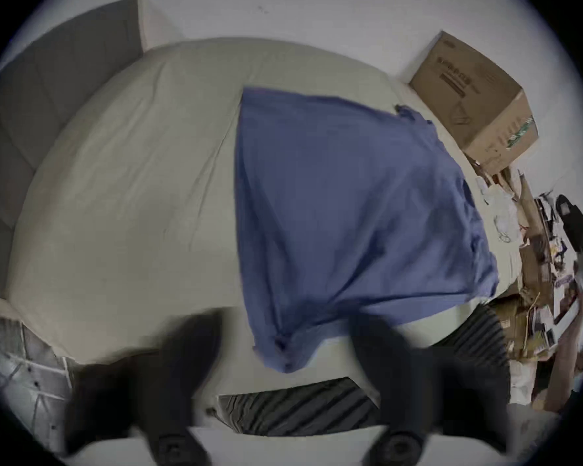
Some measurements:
Prompt: Between pixel (243, 103) and pixel (272, 75), which is at greater depth?
1. pixel (243, 103)
2. pixel (272, 75)
Response: 2

Prompt: How far does pixel (150, 181) lie from the point of view of this shot?
1. 15.2 inches
2. 7.5 inches
Response: 2

Prompt: From where the camera sits, does pixel (287, 368) lie nearer than pixel (430, 117)?
1. No
2. Yes
Response: 2

Prompt: How much distance separates the camera from pixel (268, 313)?
1. 38.7 inches
2. 6.7 inches
3. 21.6 inches
4. 12.1 inches
Response: 2

